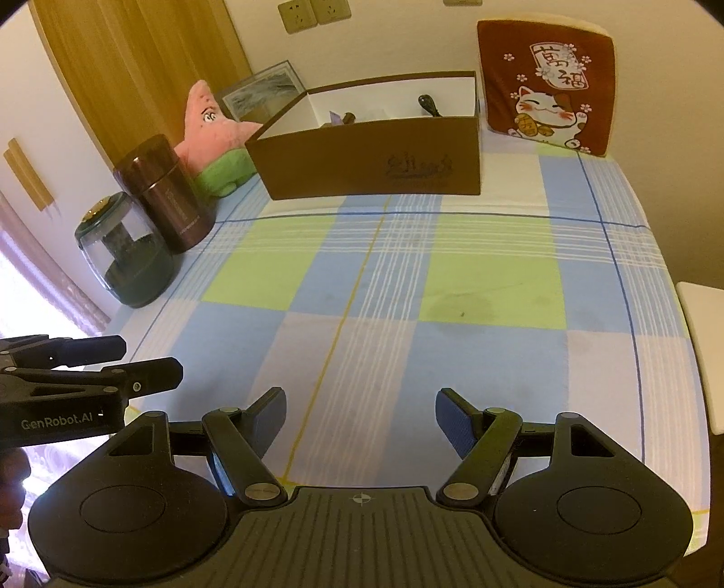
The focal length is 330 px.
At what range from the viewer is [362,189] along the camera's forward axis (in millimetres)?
478

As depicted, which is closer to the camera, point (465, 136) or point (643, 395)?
point (643, 395)

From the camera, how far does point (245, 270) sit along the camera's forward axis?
44.5cm

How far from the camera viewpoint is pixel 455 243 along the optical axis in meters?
0.382

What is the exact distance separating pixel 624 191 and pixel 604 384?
1.087ft

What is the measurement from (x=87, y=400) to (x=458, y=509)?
5.28 inches

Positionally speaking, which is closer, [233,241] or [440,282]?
[440,282]

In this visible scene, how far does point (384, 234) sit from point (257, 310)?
18.4cm

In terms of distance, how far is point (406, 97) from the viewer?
541 mm

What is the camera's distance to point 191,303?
43.2cm

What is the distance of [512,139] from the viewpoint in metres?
0.500

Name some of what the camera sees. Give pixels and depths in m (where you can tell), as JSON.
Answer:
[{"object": "brown cardboard box", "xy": [371, 163], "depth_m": 0.432}, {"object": "checked tablecloth", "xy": [407, 294], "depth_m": 0.352}, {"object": "red cat cushion", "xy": [548, 82], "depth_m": 0.383}, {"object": "maroon canister", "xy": [165, 195], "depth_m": 0.444}, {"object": "dark green clear-walled jar", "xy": [127, 253]}]

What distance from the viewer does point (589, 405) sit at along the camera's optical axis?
0.230 metres

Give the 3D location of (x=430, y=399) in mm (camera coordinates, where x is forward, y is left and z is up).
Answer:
(275, -58, -72)

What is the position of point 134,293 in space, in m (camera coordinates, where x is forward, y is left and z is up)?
(0.428, 0.343, 0.030)

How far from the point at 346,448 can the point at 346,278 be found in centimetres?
19.4

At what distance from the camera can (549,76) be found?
0.374 meters

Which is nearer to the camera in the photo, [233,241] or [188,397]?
[188,397]
